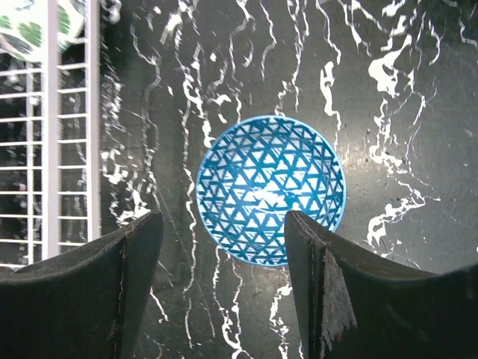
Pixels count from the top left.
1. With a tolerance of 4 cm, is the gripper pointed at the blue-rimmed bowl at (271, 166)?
No
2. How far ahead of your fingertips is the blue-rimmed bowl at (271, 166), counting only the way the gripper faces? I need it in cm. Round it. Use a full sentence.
The blue-rimmed bowl at (271, 166) lies ahead of the gripper tips, along the gripper axis, by 10 cm.
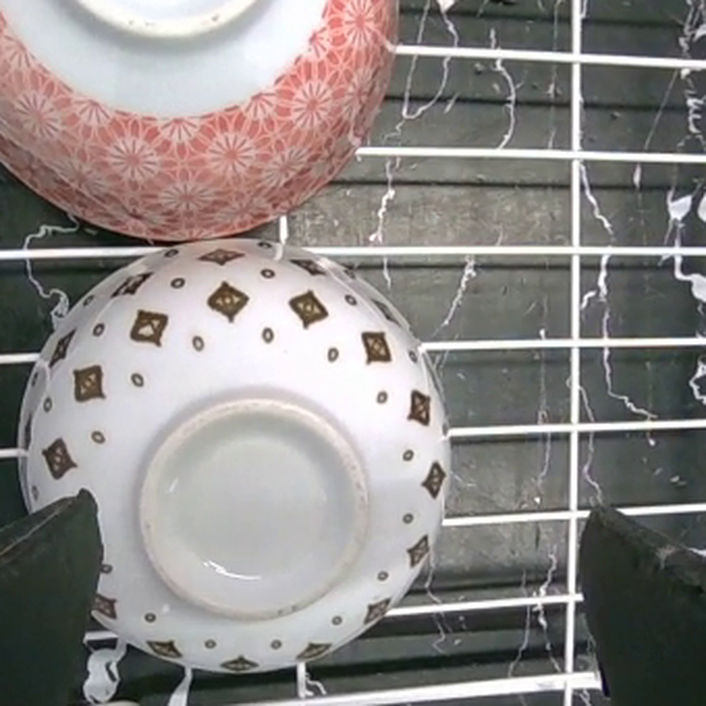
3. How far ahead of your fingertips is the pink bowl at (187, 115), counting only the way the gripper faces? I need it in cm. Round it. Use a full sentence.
The pink bowl at (187, 115) lies ahead of the gripper tips, along the gripper axis, by 7 cm.
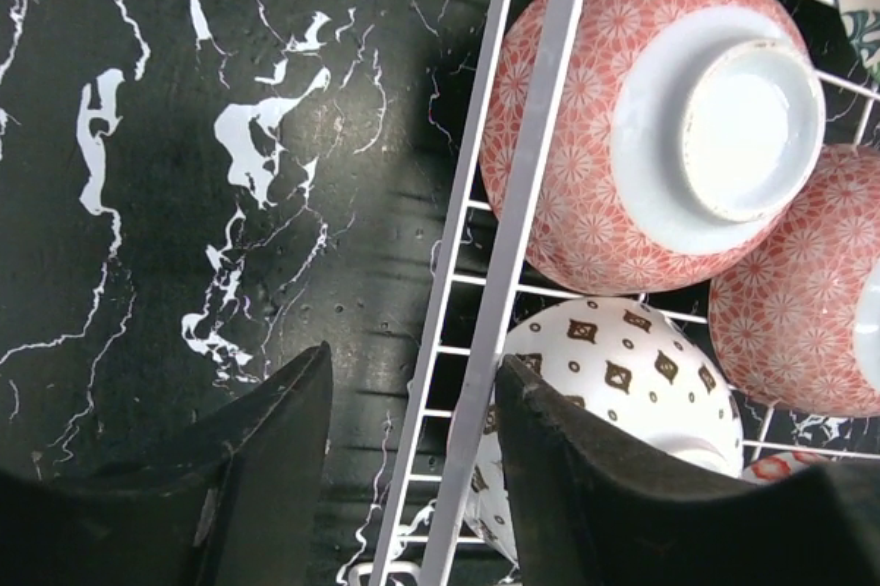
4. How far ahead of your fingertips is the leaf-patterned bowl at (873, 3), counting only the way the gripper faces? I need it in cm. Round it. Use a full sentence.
The leaf-patterned bowl at (873, 3) lies ahead of the gripper tips, along the gripper axis, by 14 cm.
